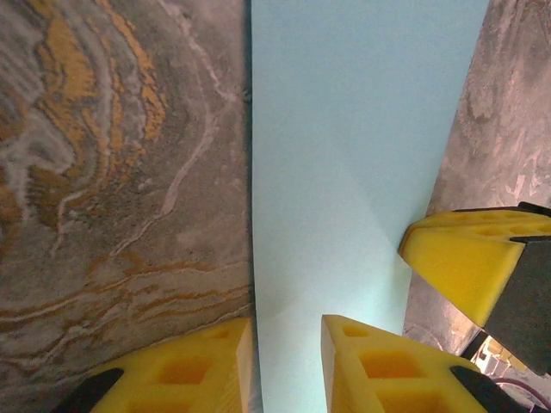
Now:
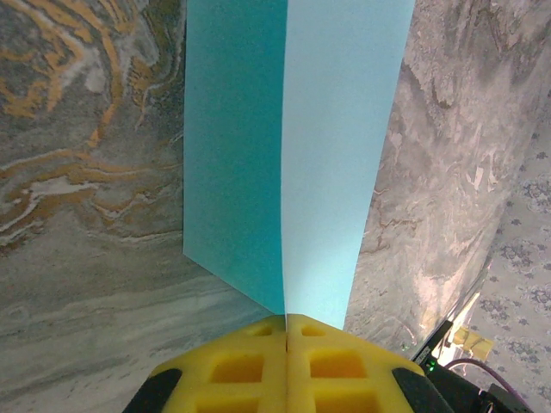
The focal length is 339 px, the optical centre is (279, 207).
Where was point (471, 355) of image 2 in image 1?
[509, 367]
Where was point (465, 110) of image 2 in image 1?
[506, 119]
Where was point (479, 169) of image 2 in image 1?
[520, 176]
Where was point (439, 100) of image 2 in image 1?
[476, 115]
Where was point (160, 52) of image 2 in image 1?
[75, 151]
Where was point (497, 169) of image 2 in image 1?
[540, 171]
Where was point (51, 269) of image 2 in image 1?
out of view
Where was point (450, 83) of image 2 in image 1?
[490, 93]
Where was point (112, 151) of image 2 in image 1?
[19, 291]
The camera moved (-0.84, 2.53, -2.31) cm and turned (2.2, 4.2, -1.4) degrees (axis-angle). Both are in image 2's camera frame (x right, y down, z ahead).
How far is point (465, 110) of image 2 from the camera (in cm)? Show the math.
Same point in image 1: (506, 119)
Lens distortion: small
With the camera's turn undone = (506, 119) rotated by (-2.2, -4.2, 1.4) degrees = (472, 141)
Shift in y = 141 - 110 = 31 px
Pixels from centre = 141 - 207 = -66 px
Depth = (focal length * move down - pixels from centre * move ahead) / shift = (339 * 2.53 - (-66) * (-2.31)) / 31 = (857.67 - 152.46) / 31 = 705.21 / 31 = 22.7 cm
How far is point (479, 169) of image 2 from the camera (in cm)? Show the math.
Same point in image 1: (520, 176)
Lens distortion: small
With the camera's turn undone = (520, 176) rotated by (-2.2, -4.2, 1.4) degrees = (484, 196)
Shift in y = 196 - 169 = 27 px
Pixels from centre = 196 - 207 = -11 px
Depth = (focal length * move down - pixels from centre * move ahead) / shift = (339 * 2.53 - (-11) * (-2.31)) / 27 = (857.67 - 25.41) / 27 = 832.26 / 27 = 30.8 cm
